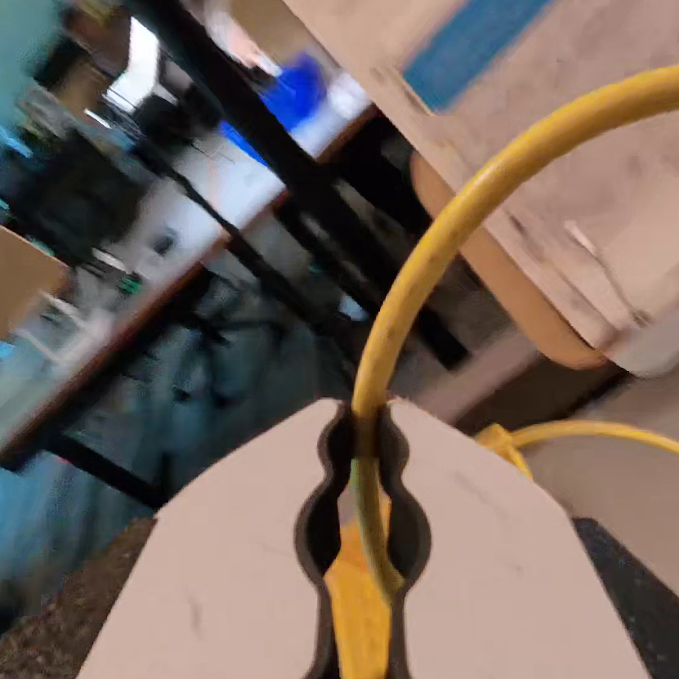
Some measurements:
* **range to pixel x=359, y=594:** 584 millimetres
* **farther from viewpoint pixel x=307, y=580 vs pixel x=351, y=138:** pixel x=351, y=138
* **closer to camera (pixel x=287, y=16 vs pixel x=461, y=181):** pixel x=461, y=181
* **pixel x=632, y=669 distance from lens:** 65 millimetres
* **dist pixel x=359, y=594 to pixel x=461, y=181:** 372 millimetres
